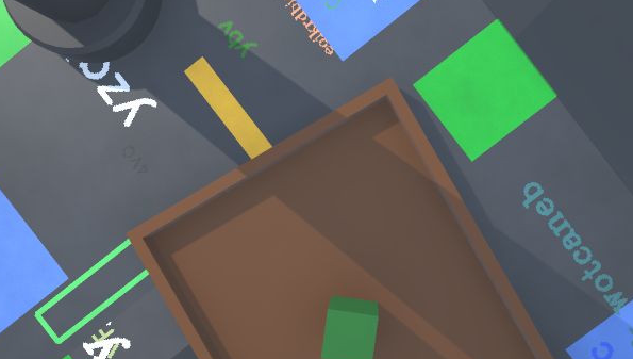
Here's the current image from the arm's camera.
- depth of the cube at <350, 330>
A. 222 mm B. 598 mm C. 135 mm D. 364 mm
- A
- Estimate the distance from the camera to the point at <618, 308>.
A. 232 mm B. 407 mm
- A
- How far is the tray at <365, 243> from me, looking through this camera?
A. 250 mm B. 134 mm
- A
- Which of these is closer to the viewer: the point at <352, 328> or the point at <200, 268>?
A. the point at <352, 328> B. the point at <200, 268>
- A
